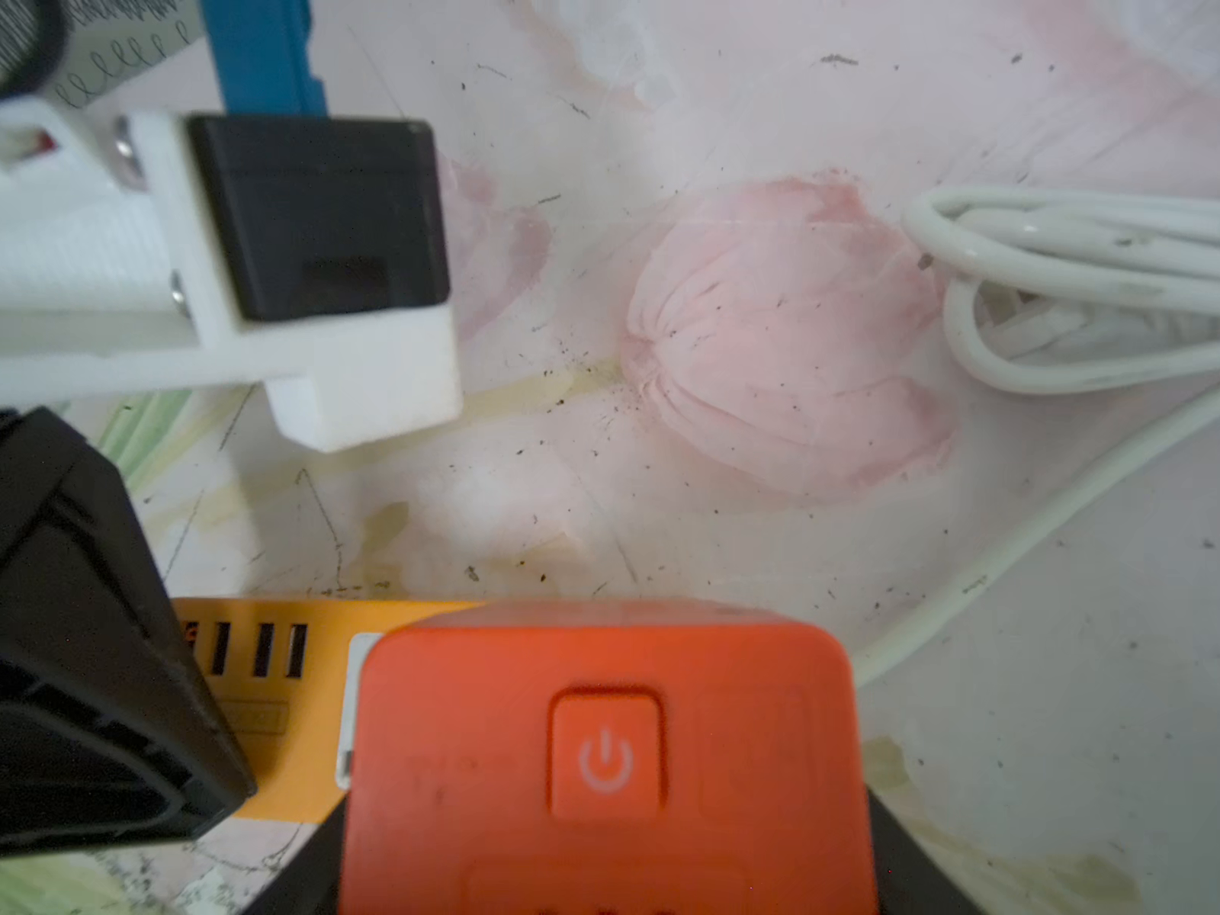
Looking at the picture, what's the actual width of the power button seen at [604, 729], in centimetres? 1.2 centimeters
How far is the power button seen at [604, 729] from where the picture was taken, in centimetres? 5.7 centimeters
